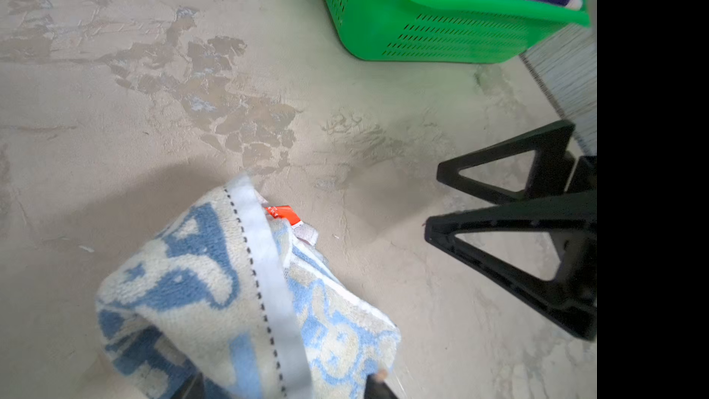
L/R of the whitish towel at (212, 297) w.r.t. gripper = Left.
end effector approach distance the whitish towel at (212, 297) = 0.020 m.
